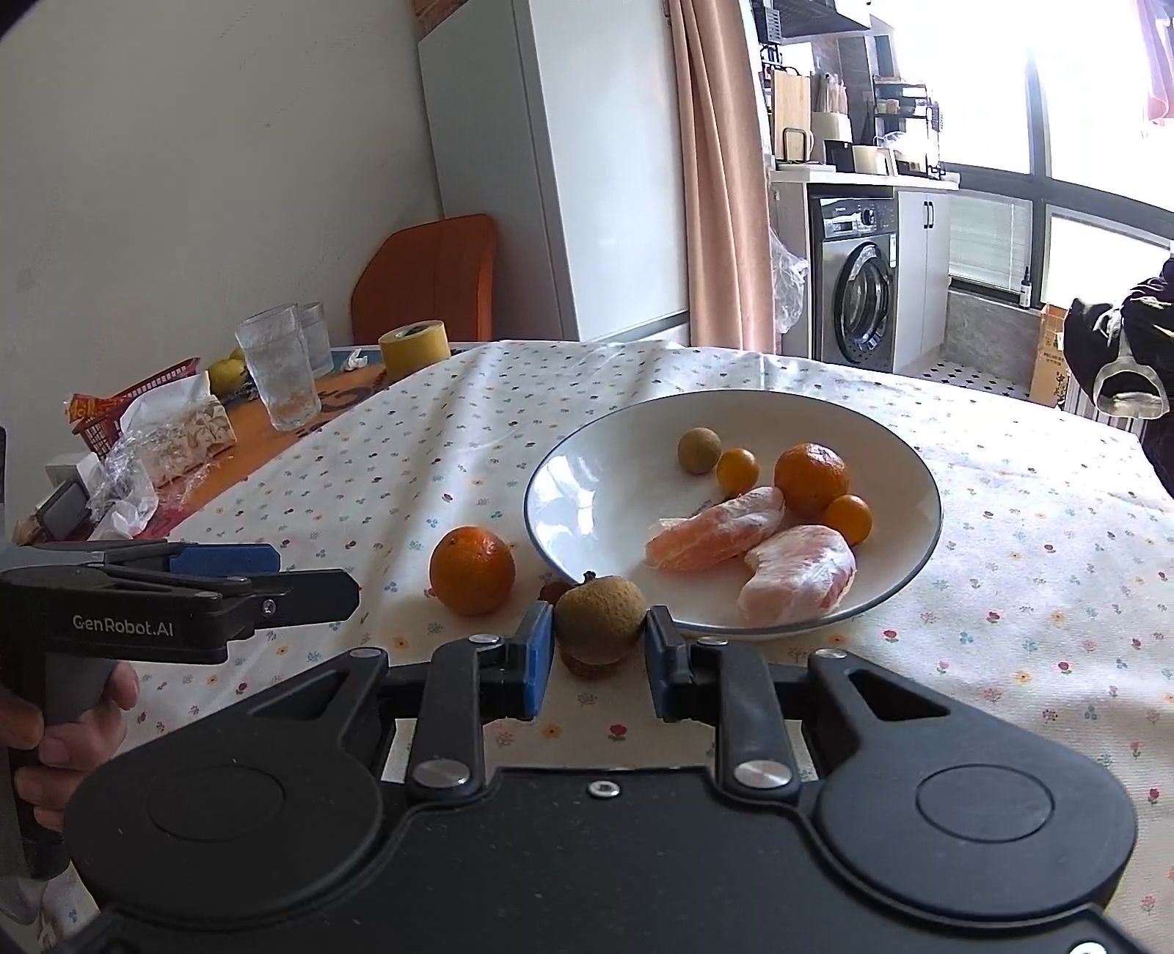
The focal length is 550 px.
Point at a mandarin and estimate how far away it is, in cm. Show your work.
Pixel: (811, 478)
Endpoints: (786, 450), (830, 502)
Size in the image = sqrt((830 - 786)^2 + (502 - 450)^2) = 68 px
Physical size ≈ 3.5 cm
Distance = focal length * physical size / size in the image = 550 * 3.5 / 68 = 28.3 cm
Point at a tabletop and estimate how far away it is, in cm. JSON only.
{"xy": [1028, 588], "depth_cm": 21.1}
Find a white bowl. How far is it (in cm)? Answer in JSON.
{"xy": [588, 492], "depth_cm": 30.4}
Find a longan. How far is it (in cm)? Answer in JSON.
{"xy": [600, 621], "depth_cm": 12.7}
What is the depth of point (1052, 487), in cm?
26.8
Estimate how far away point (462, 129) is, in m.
1.075
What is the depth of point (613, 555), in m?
0.273
